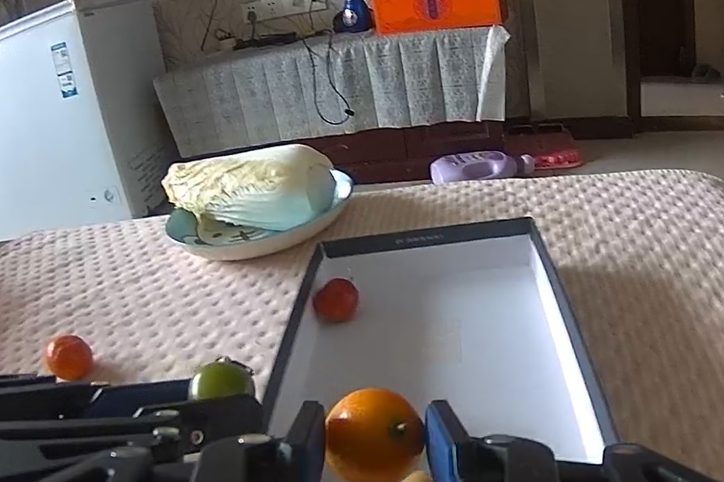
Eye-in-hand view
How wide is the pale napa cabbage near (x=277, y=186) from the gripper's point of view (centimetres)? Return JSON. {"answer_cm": 7.7}
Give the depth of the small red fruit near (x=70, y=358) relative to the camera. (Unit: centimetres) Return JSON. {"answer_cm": 41.0}
